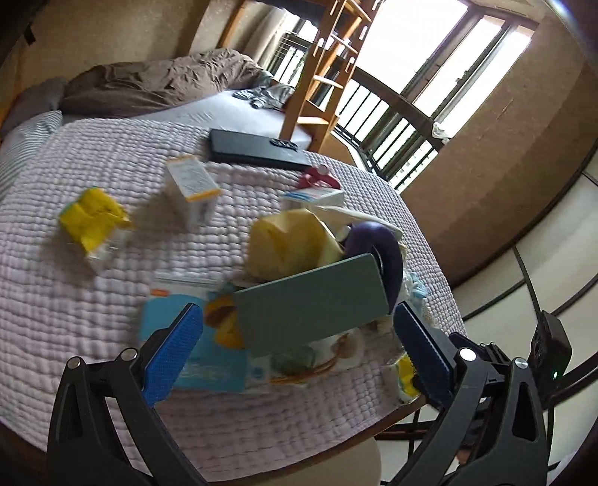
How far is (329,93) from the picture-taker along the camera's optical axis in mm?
1872

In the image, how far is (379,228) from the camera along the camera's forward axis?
0.156 m

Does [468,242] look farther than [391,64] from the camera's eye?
No

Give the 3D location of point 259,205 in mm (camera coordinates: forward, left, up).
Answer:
(259, 43, 45)

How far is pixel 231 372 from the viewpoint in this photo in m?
0.119

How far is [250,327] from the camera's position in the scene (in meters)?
0.121

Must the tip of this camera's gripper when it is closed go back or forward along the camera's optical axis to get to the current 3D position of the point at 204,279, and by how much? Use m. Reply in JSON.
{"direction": "forward", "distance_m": 0.049}

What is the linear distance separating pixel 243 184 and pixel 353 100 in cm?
209.0

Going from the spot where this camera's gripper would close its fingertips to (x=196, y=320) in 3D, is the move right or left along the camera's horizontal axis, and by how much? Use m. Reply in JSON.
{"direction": "left", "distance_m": 0.048}

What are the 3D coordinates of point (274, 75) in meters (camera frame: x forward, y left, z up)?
(2.097, 0.249, 1.923)

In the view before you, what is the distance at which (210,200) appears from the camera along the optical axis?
192 millimetres

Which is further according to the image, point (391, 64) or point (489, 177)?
point (391, 64)

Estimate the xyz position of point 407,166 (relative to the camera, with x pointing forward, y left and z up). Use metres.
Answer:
(1.477, -0.812, 0.570)

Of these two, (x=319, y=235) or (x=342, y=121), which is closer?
(x=319, y=235)

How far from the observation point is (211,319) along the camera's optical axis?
0.135 meters

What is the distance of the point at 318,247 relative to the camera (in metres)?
0.147

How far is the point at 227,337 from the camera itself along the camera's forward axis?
0.429 ft

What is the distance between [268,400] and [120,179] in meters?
0.257

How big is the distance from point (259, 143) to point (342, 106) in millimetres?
2032

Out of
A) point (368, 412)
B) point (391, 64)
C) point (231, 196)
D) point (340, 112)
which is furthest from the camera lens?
point (340, 112)

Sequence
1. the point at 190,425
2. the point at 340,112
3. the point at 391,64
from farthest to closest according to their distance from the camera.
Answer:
the point at 340,112 > the point at 391,64 > the point at 190,425

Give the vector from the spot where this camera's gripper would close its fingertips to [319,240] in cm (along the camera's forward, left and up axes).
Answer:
(1.7, -1.5, 3.8)

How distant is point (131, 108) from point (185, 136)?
102.5 centimetres

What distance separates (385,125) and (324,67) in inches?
29.86

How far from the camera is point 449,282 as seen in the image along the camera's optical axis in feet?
3.268

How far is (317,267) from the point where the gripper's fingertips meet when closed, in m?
0.029

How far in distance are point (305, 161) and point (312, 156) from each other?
68 mm
